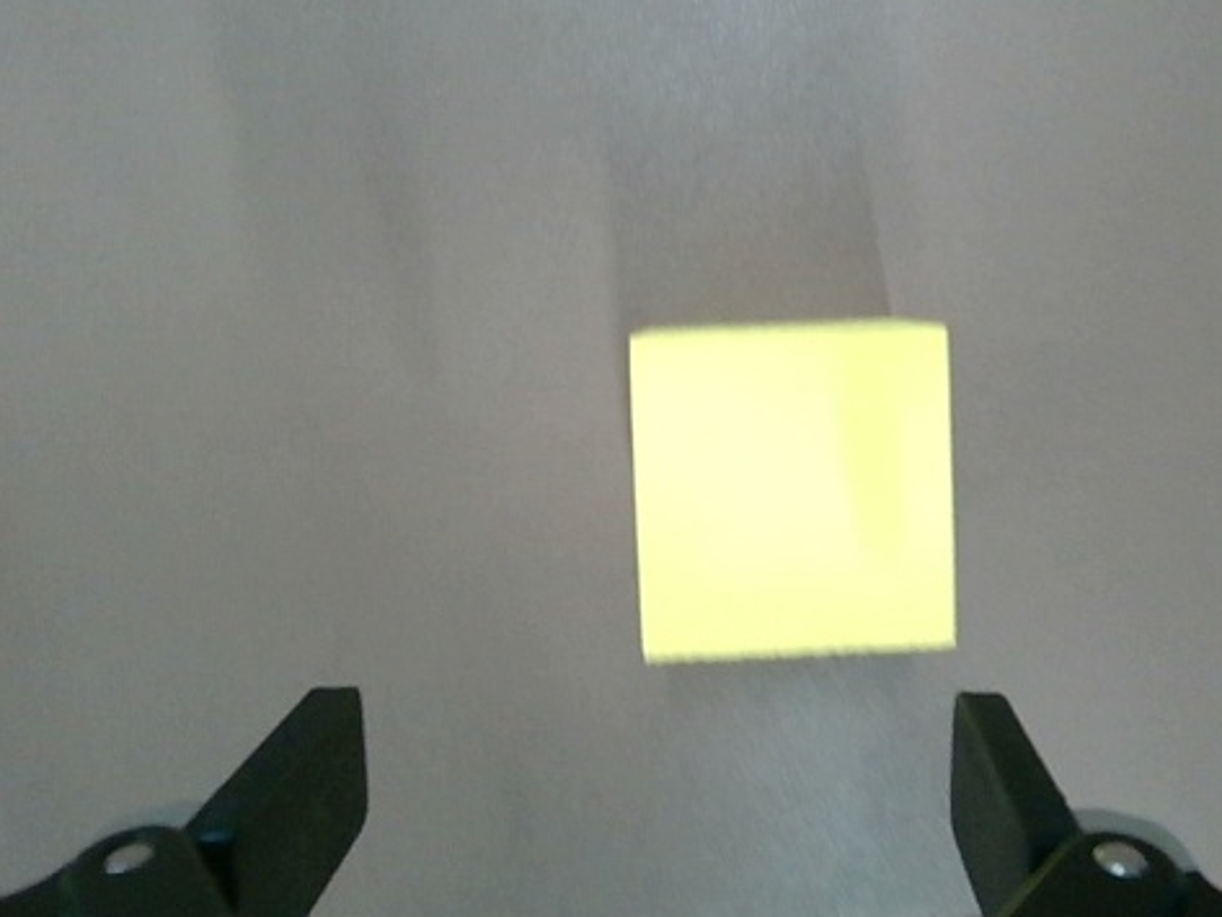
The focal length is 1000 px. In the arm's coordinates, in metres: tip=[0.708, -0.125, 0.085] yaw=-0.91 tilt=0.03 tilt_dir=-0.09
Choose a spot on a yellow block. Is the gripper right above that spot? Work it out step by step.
Yellow block: at (791, 443)
Where the gripper would land: (666, 677)
Error right in the picture ≈ 0.025 m
Error up in the picture ≈ 0.047 m
Picture right, in the arm's axes = (cos(yaw), sin(yaw)) = (cos(-0.91), sin(-0.91)) = (0.614, -0.790)
Picture up, in the arm's axes = (-sin(yaw), cos(yaw)) = (0.790, 0.614)
Move = error right × picture right + error up × picture up = 0.025 × (0.614, -0.790) + 0.047 × (0.790, 0.614) = (0.052, 0.009) m
Target = tip + move = (0.708, -0.125) + (0.052, 0.009) = (0.760, -0.116) m
Length of the move = √(0.052² + 0.009²) = 0.053 m
Lined up (within 0.02 m)? 0.053 ≥ 0.02, so no
